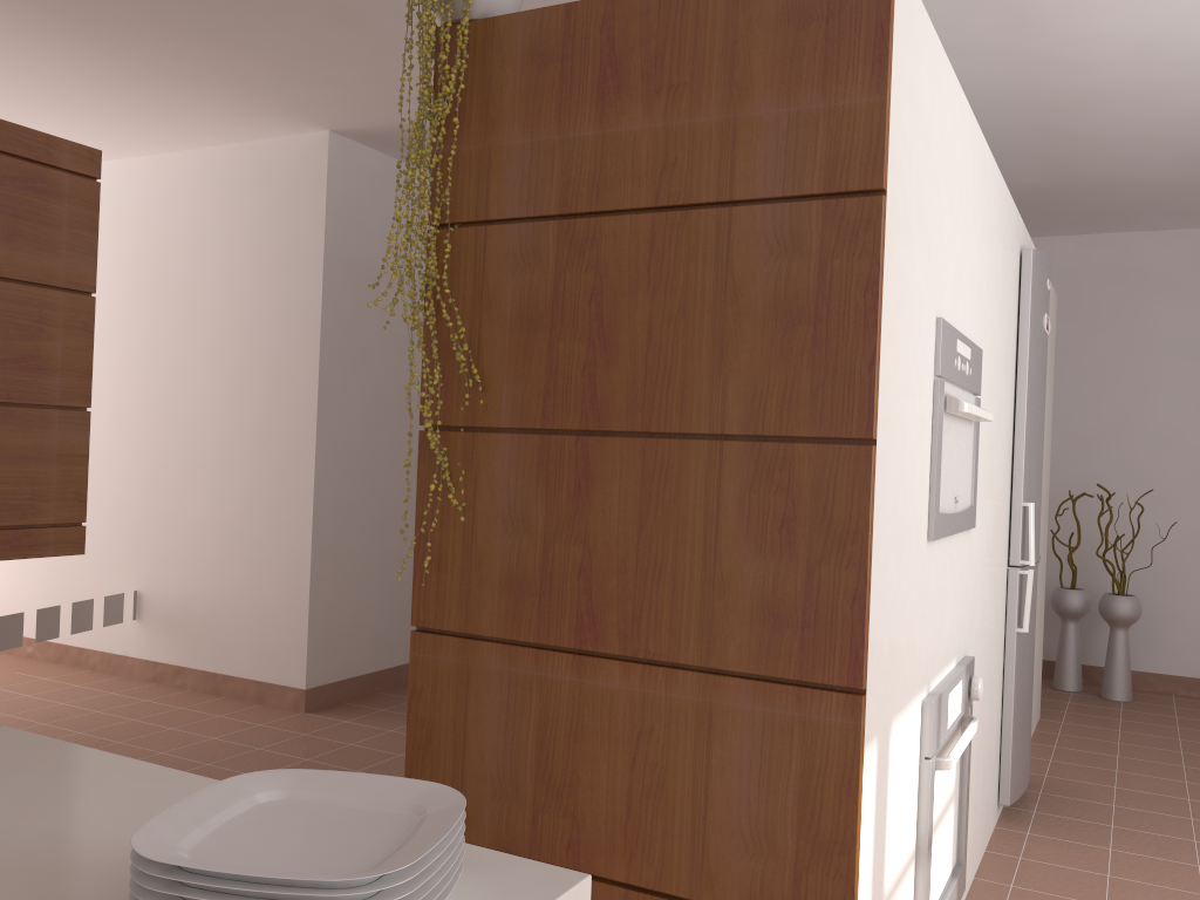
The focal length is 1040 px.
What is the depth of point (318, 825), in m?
0.805
